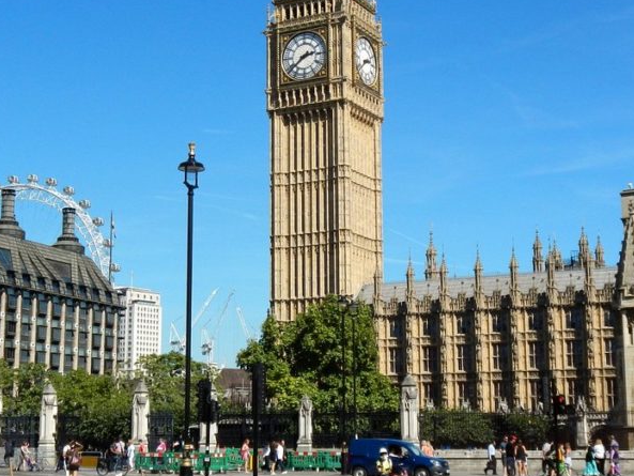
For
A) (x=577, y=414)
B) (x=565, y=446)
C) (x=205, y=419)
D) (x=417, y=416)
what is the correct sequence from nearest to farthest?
(x=205, y=419)
(x=565, y=446)
(x=417, y=416)
(x=577, y=414)

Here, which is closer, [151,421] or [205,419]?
[205,419]

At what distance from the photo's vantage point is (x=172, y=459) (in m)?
47.8

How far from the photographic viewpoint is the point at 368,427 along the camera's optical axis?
65.0m

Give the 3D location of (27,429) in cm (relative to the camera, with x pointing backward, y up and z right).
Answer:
(-6007, -1061, -1607)

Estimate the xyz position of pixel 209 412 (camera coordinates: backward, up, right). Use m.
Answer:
(-26.78, -4.29, -2.67)

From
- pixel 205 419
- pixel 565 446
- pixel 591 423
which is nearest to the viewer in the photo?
pixel 205 419

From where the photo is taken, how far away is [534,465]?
45362 mm

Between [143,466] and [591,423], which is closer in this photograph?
[143,466]

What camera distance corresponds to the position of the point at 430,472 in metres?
40.3

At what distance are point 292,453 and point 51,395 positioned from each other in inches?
469

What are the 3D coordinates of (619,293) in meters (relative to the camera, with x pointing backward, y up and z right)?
(-44.73, -2.27, 12.40)

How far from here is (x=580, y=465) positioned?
4410 cm

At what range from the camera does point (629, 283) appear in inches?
1759

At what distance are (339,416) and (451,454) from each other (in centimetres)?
1671

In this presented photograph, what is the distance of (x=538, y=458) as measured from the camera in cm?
4529

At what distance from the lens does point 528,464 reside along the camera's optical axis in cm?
4558

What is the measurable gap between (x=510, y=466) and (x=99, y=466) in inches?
733

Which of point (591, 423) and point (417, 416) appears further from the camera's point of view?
point (591, 423)

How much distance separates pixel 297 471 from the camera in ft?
162

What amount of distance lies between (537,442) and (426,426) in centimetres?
1042

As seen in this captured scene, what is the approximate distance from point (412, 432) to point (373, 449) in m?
7.17

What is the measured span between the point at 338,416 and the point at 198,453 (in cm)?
1907
